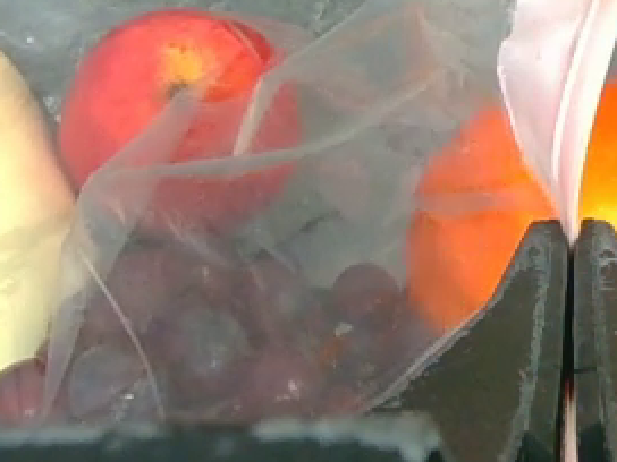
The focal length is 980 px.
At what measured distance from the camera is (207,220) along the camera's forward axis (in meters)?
0.322

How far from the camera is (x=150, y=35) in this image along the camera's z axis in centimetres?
33.9

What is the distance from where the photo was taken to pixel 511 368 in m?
0.091

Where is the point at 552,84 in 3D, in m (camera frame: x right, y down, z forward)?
(0.035, -0.021, 0.139)

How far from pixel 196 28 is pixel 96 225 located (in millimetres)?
70

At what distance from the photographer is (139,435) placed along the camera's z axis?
0.122ft

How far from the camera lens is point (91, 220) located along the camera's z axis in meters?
0.337

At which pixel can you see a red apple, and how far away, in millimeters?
(164,75), 334 millimeters

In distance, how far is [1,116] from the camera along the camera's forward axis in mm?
348

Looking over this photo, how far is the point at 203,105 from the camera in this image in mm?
331

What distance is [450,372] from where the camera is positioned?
0.303ft

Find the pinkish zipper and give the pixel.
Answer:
(561, 19)

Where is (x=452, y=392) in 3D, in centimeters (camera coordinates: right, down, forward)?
(1.3, 1.4, 8.7)
